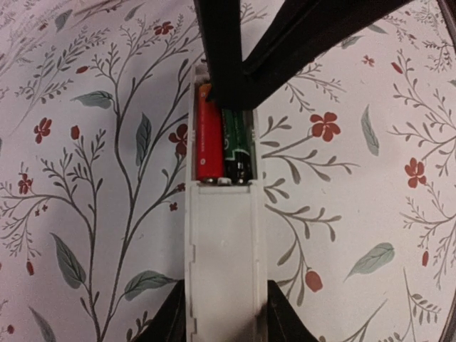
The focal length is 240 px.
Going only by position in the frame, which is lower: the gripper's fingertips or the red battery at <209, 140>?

The gripper's fingertips.

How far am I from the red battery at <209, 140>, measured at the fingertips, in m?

0.062 m.

